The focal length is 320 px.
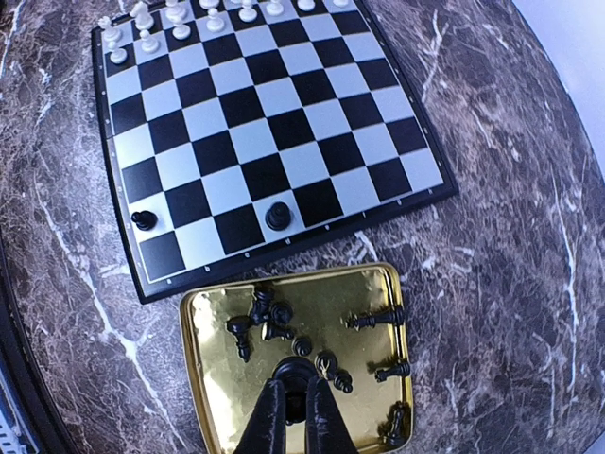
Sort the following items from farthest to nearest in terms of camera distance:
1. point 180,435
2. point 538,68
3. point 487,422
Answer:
point 538,68, point 487,422, point 180,435

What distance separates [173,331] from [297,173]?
16.1 centimetres

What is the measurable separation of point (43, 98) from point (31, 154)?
0.205ft

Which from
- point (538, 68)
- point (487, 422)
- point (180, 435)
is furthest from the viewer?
point (538, 68)

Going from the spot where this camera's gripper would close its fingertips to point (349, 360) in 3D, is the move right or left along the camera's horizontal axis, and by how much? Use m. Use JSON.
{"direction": "right", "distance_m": 0.045}

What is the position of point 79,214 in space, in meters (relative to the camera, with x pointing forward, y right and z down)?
(0.244, -0.189, -0.012)

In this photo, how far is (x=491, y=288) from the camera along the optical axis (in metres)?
0.268

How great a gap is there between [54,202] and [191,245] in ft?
0.489

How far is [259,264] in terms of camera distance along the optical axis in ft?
0.783

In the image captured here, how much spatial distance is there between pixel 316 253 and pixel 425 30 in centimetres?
27.4

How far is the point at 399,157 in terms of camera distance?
0.838ft

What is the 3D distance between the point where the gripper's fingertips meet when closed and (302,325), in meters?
0.158

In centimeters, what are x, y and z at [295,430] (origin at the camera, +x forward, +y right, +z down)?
(23.8, 0.1, 17.1)

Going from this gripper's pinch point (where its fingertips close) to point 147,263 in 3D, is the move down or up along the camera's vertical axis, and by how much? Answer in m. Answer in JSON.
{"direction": "up", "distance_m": 0.025}

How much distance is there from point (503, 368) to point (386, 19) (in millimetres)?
386

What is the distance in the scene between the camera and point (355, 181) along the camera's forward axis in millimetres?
250

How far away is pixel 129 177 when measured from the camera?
0.235 meters

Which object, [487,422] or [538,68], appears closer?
[487,422]

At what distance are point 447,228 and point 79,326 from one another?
34.0cm

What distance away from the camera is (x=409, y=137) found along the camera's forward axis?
0.849 feet

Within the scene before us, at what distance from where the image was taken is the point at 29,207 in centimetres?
23.9

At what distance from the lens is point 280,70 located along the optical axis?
0.255 metres

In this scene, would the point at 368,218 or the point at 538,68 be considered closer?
the point at 368,218

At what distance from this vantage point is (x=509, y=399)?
0.258 m

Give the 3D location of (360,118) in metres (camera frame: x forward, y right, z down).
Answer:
(0.256, 0.056, -0.091)

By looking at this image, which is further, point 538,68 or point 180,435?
point 538,68

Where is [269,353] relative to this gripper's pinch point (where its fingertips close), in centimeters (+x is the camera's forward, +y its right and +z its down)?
(15.1, -2.0, 4.8)
